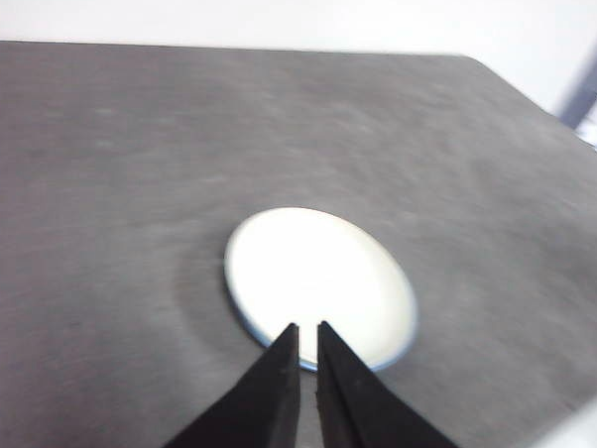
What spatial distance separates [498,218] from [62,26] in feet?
2.45

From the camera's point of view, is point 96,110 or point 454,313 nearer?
point 454,313

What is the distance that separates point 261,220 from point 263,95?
1.085ft

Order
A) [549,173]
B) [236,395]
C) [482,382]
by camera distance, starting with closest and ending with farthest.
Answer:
[236,395] → [482,382] → [549,173]

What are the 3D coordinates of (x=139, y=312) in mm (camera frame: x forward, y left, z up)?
(429, 150, -84)

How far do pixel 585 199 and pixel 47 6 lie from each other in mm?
953

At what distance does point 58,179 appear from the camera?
52.3 cm

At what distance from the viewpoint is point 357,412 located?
7.7 centimetres

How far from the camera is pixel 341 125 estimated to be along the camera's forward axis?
2.550 ft

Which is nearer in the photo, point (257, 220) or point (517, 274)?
point (257, 220)

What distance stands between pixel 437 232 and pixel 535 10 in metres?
0.94

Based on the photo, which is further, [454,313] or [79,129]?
[79,129]

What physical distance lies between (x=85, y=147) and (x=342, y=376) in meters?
0.57

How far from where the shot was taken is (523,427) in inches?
17.54

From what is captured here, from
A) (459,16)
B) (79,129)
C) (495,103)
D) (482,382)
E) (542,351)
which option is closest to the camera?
(482,382)

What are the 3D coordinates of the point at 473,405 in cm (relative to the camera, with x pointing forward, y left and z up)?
(44.8, -17.5, -18.3)

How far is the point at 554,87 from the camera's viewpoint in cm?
152.1

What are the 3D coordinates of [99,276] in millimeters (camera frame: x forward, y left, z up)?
(446, 194, -51)

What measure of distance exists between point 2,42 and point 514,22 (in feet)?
3.86

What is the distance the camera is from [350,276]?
1.685 ft

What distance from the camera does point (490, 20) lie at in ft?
3.81

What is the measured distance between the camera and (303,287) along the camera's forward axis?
488 mm

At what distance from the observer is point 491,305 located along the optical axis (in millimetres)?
556
